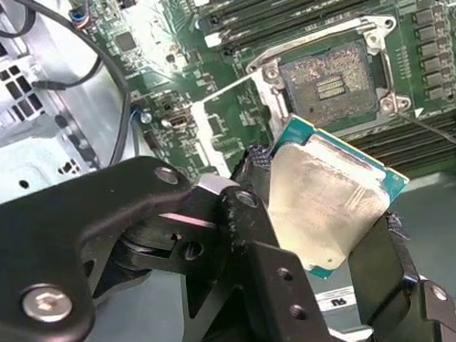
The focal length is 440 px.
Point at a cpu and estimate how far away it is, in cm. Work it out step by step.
Pixel: (327, 204)
Endpoints: (269, 162), (367, 231)
Span in the image = sqrt((367 - 269)^2 + (231 - 162)^2) = 120 px
Physical span: about 4.0 cm
Distance from the camera = focal length * physical span / span in the image = 440 * 4.0 / 120 = 14.7 cm
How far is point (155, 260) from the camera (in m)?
0.102
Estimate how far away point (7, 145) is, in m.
0.249
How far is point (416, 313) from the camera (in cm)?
11.0
